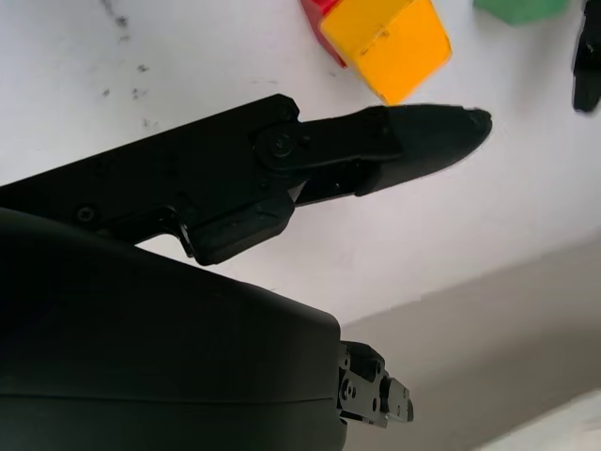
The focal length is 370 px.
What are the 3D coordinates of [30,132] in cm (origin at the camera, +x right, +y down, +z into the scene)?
(-19.5, -6.6, 25.6)

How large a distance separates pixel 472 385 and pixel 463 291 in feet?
0.60

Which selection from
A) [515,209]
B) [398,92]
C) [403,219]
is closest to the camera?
[398,92]

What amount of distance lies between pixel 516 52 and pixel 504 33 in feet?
0.11

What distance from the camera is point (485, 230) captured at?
2.000 ft

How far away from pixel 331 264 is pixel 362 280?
0.291 feet

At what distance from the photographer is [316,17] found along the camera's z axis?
0.769ft

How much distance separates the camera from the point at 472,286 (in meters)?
0.77

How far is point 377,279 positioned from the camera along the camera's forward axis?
60.0 cm

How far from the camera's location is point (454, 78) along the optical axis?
1.170ft

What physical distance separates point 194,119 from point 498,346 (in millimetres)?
758

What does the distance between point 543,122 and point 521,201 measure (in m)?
0.16

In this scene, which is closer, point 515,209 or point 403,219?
point 403,219

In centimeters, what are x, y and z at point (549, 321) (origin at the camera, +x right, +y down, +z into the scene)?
(52.3, 20.7, 79.3)

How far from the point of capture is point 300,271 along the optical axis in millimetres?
504

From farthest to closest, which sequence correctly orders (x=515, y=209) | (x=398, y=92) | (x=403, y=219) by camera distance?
(x=515, y=209) → (x=403, y=219) → (x=398, y=92)

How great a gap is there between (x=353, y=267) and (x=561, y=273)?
0.57 meters

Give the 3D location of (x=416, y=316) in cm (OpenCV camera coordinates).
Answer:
(22.6, 18.8, 77.1)

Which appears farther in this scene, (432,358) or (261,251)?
(432,358)

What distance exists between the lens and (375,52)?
192mm

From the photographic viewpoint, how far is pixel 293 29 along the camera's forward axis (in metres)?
0.27

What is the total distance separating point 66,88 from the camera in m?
0.24

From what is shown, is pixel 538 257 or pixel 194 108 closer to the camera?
pixel 194 108
